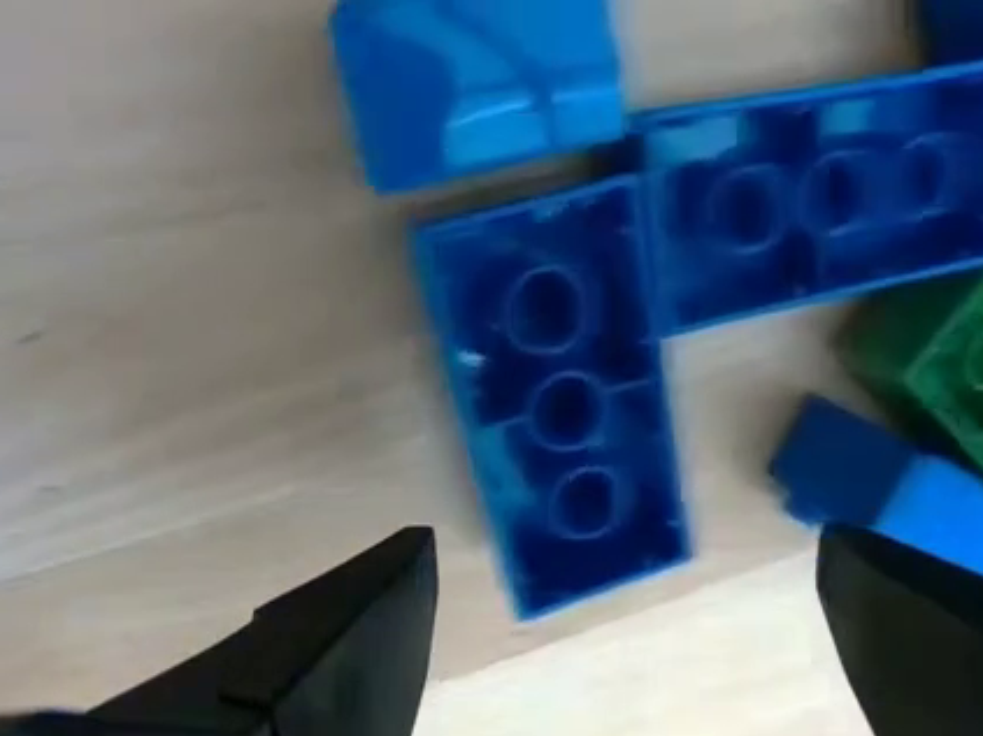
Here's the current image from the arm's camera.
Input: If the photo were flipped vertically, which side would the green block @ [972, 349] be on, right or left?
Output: Right.
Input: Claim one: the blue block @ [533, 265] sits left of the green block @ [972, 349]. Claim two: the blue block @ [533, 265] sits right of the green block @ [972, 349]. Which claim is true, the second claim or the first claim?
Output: The first claim.
